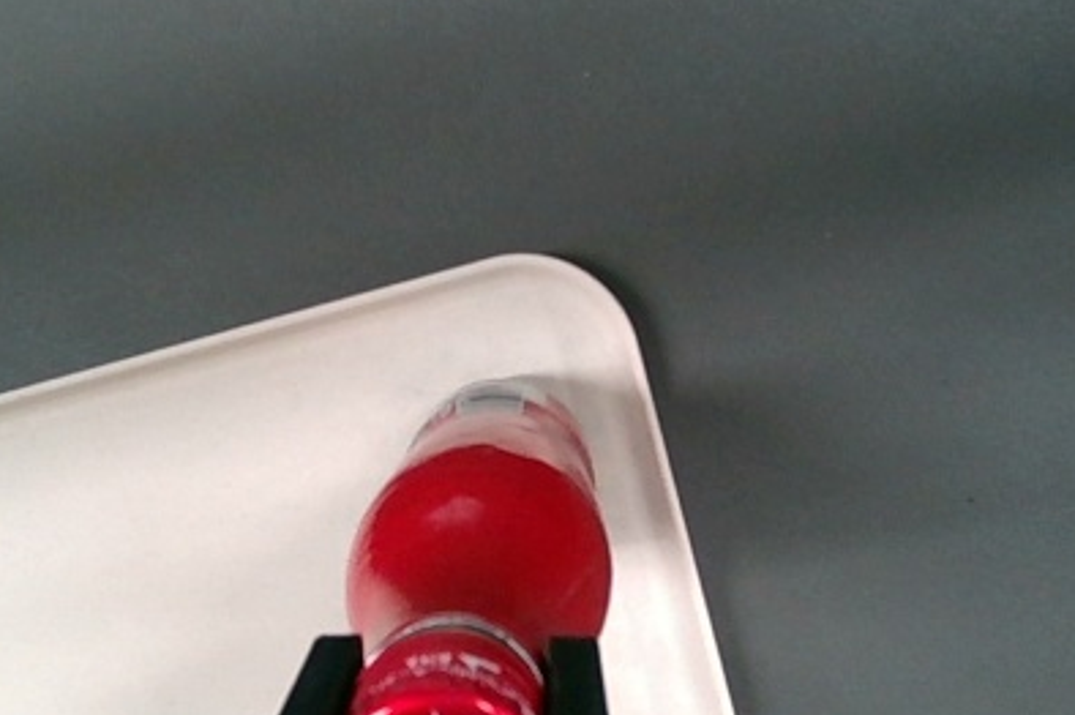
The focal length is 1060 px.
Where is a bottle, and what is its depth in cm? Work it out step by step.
Position in the image: (478, 560)
Edges: (354, 623), (593, 634)
Span in the image = sqrt((593 - 354)**2 + (634 - 623)**2) = 239 px
Actual span ~ 4.1 cm
Depth = focal length * actual span / span in the image = 1060 * 4.1 / 239 = 18.2 cm
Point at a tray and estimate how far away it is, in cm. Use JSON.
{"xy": [72, 579], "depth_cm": 33.0}
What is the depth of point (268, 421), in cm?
32.1
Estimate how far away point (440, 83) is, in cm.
31.1
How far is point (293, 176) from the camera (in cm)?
31.7
